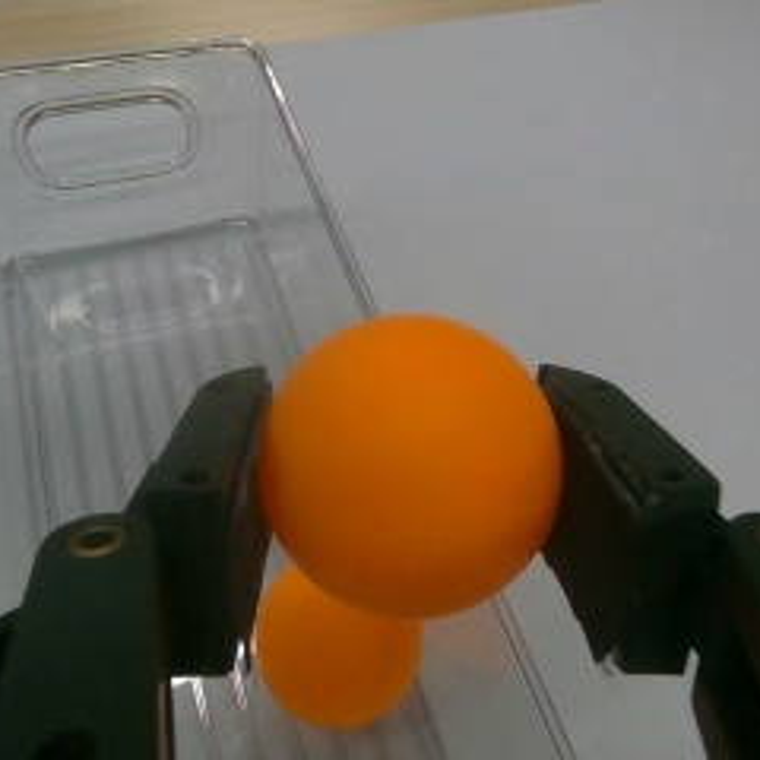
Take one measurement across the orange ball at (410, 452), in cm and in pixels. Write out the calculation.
Physical size ≈ 3.4 cm
Endpoints: (410, 318), (410, 615)
Size in the image = 615 - 318 = 297 px
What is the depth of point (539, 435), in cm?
7.5
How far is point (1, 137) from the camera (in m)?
0.209
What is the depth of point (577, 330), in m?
0.253
